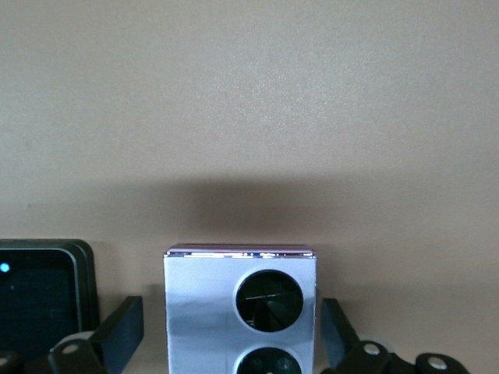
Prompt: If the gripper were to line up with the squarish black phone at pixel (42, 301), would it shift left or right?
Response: left

